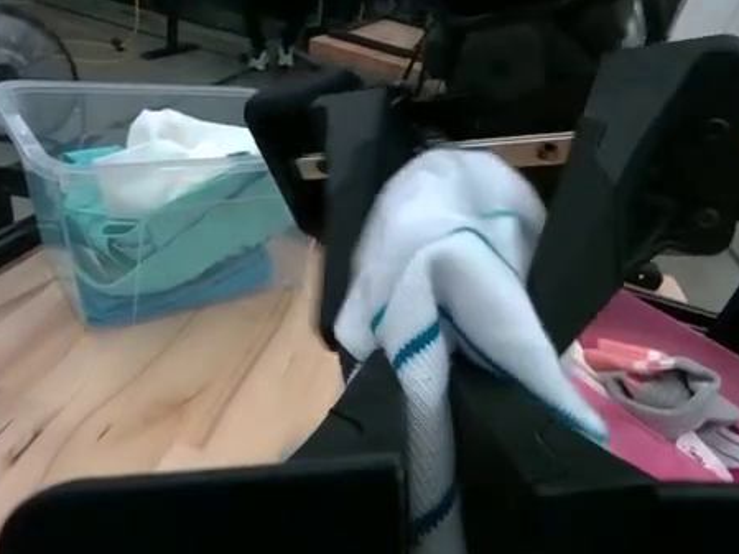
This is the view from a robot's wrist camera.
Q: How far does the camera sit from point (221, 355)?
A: 44cm
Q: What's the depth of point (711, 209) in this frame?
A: 14cm
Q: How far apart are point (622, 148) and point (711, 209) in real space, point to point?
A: 5cm
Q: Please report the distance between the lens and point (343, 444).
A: 7cm
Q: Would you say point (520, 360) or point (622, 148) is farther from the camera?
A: point (622, 148)
